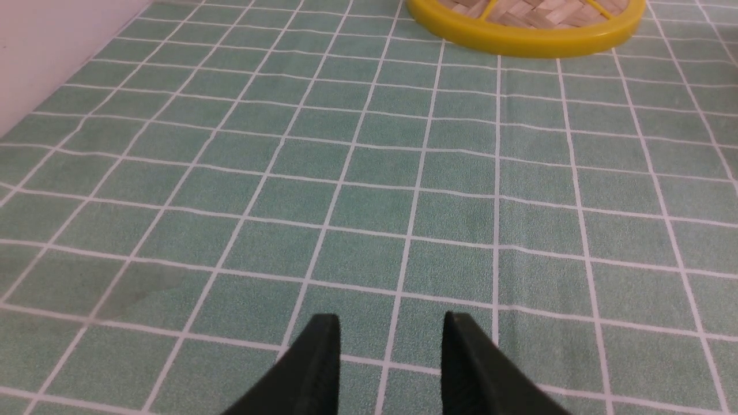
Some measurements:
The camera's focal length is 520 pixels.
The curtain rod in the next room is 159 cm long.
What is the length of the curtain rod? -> 159 cm
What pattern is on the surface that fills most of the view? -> A grid of pale lines
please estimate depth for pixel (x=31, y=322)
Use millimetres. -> roughly 260 mm
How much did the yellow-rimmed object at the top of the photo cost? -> Can't tell from the photo
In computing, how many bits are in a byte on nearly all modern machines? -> Eight
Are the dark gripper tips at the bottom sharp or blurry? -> Blurry
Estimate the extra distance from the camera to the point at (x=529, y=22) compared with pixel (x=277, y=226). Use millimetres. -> roughly 150 mm
